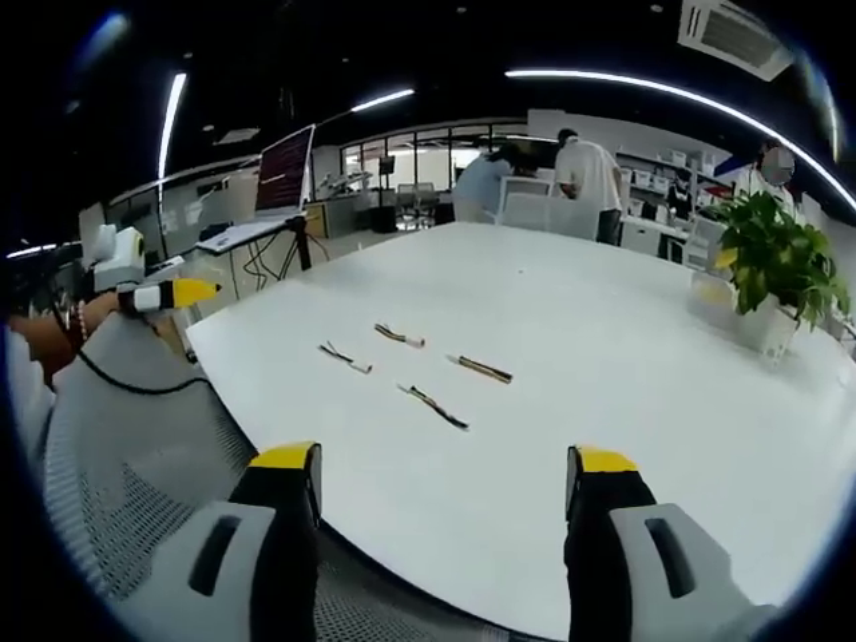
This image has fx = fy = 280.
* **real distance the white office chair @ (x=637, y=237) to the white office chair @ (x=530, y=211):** 74.2 in.
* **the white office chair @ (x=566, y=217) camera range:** 41.6 in.
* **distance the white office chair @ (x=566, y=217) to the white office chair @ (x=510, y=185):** 44.8 in.
